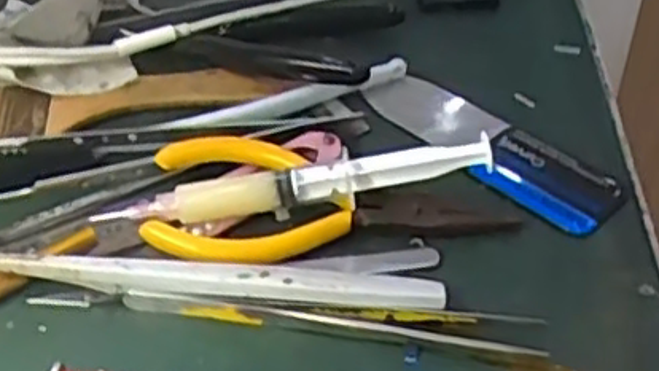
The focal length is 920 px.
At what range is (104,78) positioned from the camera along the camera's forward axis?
0.388m

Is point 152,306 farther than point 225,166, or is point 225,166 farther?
point 225,166

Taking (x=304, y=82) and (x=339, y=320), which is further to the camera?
(x=304, y=82)

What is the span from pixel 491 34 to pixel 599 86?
5.6 centimetres

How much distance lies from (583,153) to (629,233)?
0.133 feet

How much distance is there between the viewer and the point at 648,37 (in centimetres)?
112.6

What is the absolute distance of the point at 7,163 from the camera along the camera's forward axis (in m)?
0.348

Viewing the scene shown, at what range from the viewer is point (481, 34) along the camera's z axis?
41.7 centimetres

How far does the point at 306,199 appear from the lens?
321 millimetres

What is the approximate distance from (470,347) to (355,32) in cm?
17.6

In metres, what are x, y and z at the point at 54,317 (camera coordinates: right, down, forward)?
(-0.091, 0.044, 0.302)

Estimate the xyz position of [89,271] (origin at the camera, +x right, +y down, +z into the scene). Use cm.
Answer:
(-7.8, 2.8, 29.9)

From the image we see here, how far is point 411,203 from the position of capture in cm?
32.3

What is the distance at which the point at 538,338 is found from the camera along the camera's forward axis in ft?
0.952

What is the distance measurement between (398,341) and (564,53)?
0.574 ft

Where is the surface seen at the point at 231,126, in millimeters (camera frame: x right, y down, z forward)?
(-38, -23, 354)

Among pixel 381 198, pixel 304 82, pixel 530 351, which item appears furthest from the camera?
pixel 304 82

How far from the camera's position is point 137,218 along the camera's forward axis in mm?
326

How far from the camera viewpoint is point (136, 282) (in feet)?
0.980

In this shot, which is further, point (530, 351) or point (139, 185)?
point (139, 185)

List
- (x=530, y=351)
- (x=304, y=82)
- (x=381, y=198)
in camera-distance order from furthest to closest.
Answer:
(x=304, y=82), (x=381, y=198), (x=530, y=351)

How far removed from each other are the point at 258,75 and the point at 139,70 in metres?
0.053

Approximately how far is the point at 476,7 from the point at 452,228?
147 mm
